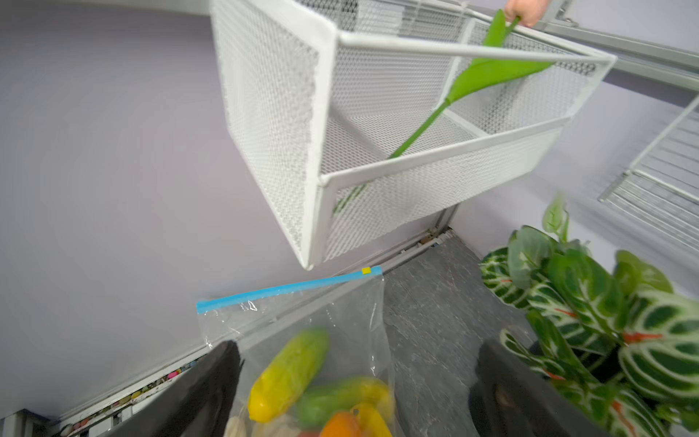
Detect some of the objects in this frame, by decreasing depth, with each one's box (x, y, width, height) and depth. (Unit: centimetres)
yellow green papaya: [248, 327, 81, 96]; 31.9 cm
yellow green papaya: [296, 376, 99, 53]; 31.0 cm
green leafy potted plant: [481, 196, 218, 241]; 16.2 cm

